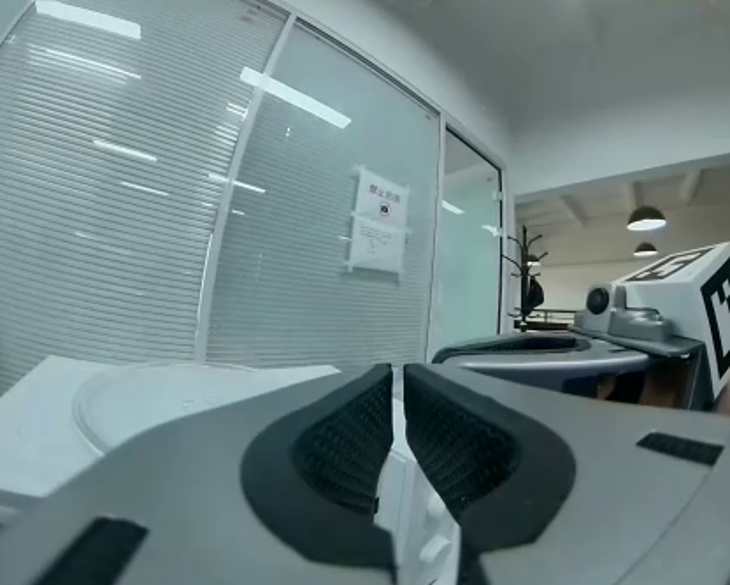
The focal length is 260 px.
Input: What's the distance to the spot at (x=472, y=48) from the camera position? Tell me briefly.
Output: 1611 mm from the camera.
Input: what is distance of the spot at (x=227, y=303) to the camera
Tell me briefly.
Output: 861 mm from the camera.
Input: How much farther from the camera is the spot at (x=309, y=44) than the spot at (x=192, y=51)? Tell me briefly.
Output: The spot at (x=309, y=44) is 245 mm farther back.
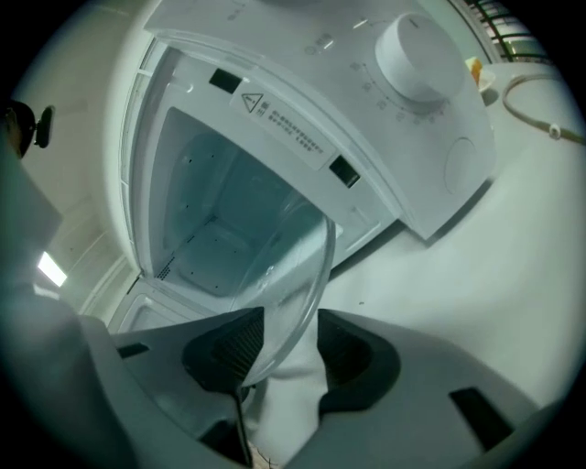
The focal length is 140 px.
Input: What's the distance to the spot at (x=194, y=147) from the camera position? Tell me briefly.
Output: 167 mm from the camera.
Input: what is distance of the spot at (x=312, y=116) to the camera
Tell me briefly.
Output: 67 mm from the camera.
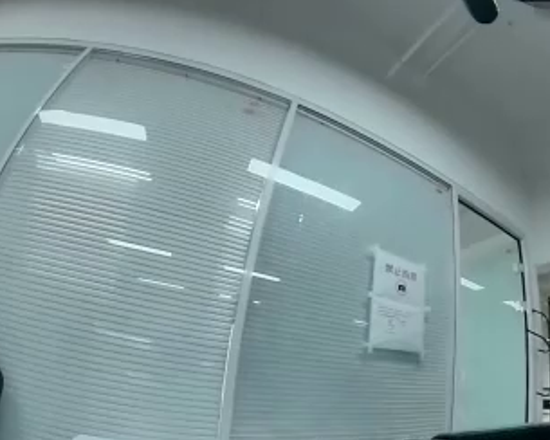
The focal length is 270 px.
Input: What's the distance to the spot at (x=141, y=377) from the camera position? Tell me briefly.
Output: 762 mm from the camera.
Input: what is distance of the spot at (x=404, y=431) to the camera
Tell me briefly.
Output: 803 mm from the camera.
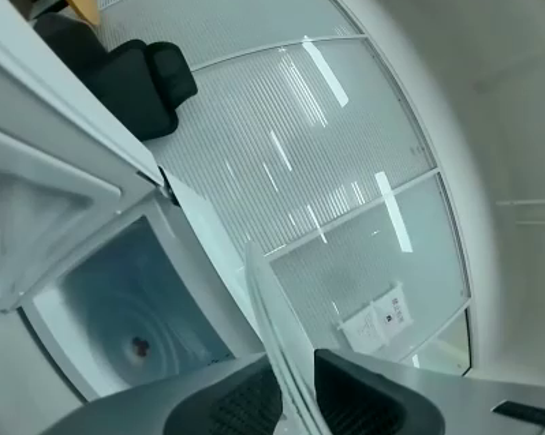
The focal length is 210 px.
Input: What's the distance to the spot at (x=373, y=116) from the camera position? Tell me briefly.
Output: 1119 mm from the camera.
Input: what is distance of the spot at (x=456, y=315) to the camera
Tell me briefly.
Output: 1070 mm from the camera.
